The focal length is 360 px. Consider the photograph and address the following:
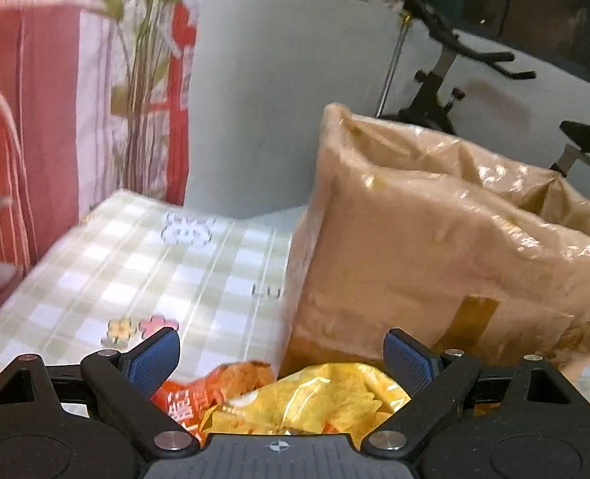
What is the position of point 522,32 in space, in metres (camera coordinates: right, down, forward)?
(1.007, -0.907, 1.170)

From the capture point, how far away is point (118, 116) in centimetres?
52.7

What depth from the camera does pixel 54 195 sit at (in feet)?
1.381

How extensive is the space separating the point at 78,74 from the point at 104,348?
35.6 centimetres

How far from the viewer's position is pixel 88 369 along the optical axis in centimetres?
8.0

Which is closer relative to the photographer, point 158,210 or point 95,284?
point 95,284

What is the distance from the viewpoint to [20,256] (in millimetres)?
370

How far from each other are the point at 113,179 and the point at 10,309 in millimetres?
321

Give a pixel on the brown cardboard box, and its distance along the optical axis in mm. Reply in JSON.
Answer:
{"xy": [447, 253], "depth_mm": 196}

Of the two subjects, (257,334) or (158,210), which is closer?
(257,334)

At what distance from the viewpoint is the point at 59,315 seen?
0.319 meters

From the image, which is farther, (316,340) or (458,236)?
(316,340)

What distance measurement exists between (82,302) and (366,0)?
161.7cm

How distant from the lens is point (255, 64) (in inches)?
45.00

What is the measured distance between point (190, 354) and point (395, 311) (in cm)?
20.2

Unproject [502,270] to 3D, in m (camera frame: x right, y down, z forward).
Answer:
(0.126, 0.018, 0.195)

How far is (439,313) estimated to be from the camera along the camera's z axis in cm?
21.8

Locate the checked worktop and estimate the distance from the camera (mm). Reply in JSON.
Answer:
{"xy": [130, 269], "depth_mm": 407}

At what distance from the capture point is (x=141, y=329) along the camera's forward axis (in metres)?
0.335
